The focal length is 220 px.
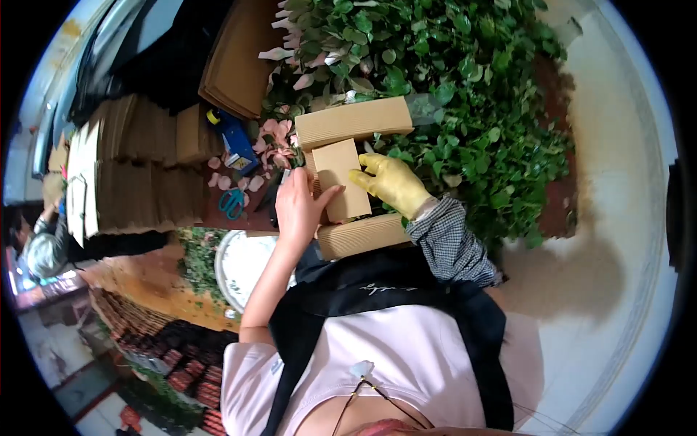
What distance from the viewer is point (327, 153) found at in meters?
0.40

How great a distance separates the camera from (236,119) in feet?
1.74

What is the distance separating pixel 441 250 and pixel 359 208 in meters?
0.16

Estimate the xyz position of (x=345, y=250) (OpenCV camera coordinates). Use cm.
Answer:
(0.3, 6.2, 40.5)

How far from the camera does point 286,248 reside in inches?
14.35

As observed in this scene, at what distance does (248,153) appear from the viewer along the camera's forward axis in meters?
0.54

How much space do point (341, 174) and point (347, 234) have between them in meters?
0.11

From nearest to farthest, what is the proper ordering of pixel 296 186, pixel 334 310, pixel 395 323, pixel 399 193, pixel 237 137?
pixel 395 323
pixel 334 310
pixel 399 193
pixel 296 186
pixel 237 137

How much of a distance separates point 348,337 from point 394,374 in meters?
0.07

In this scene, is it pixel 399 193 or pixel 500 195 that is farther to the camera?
pixel 500 195

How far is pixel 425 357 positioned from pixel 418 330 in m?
0.03

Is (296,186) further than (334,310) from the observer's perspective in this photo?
Yes

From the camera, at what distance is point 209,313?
1.48 m

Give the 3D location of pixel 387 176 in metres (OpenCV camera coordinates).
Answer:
(0.067, -0.060, 0.336)

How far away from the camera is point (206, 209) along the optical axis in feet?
1.90

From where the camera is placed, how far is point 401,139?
406 millimetres

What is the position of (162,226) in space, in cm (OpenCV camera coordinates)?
(-44.1, 2.5, 41.0)

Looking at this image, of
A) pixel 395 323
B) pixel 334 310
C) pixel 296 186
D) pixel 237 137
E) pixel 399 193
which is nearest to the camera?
pixel 395 323

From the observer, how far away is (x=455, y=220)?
0.31 meters

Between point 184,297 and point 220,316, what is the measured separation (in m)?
0.40

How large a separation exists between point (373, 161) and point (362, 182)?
41 millimetres

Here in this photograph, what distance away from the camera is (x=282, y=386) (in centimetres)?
17.6

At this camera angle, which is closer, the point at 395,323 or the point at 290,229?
the point at 395,323
